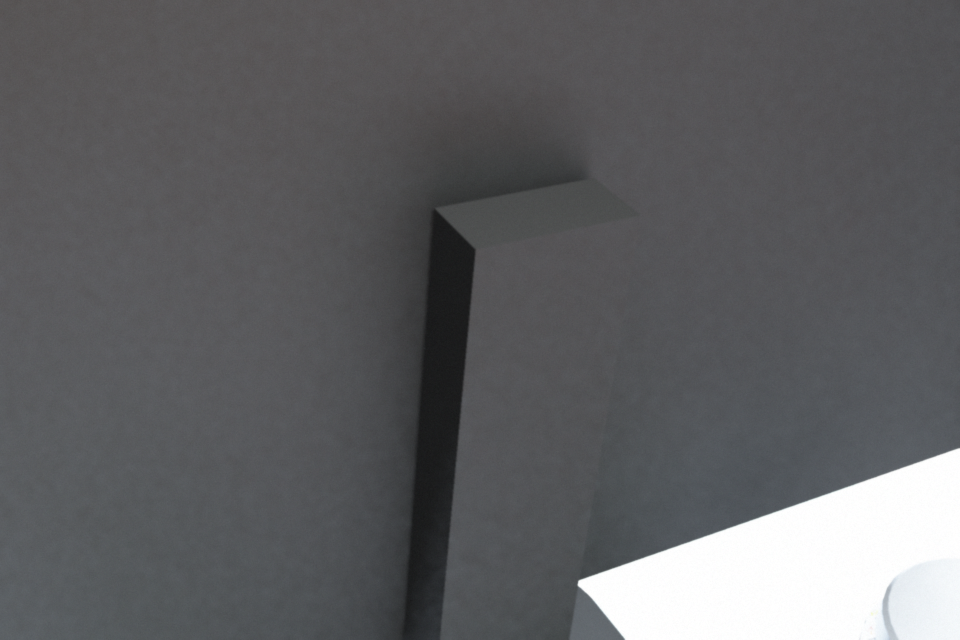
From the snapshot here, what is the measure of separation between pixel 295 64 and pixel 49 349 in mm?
98

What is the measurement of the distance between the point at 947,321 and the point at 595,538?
0.175 metres

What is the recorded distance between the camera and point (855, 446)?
55.6 centimetres

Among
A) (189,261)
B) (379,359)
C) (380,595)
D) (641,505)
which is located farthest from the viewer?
(641,505)

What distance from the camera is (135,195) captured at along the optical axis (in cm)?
33.0

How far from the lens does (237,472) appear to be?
0.395 m

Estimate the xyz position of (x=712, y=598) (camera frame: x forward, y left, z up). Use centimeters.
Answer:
(64.9, -11.5, -13.8)

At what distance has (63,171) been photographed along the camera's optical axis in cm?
31.7

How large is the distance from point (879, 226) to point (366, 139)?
0.221 m

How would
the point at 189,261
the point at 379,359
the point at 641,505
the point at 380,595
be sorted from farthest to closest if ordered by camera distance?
the point at 641,505, the point at 380,595, the point at 379,359, the point at 189,261

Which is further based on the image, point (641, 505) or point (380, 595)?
point (641, 505)

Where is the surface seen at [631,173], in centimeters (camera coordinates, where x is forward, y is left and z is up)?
(41.0, -4.7, 4.6)

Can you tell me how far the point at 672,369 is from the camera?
1.541 ft

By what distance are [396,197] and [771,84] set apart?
0.133 meters

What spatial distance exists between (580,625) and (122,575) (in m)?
0.276

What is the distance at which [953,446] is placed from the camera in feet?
1.959

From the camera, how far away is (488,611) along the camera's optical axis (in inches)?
17.59

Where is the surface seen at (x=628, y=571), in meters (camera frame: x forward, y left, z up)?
(0.660, -0.075, -0.126)

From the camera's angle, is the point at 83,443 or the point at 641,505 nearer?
the point at 83,443

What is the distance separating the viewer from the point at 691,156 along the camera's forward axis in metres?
0.418

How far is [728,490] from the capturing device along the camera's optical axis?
1.730ft

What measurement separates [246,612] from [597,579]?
0.869ft
